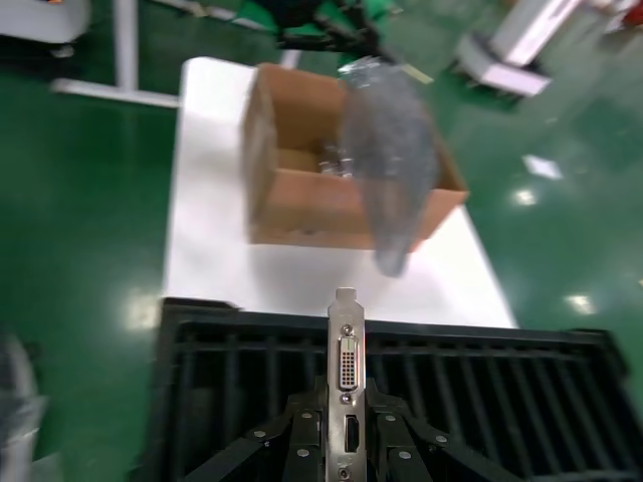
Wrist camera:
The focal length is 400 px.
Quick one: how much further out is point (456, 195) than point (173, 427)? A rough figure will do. 11 inches
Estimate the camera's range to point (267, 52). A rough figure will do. 93 inches
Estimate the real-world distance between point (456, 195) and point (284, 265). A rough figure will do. 11 inches
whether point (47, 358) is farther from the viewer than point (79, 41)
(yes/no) No
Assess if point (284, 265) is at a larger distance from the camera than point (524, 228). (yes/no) No
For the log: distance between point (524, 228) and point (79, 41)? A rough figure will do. 97 inches
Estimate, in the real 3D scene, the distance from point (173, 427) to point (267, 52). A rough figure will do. 95 inches
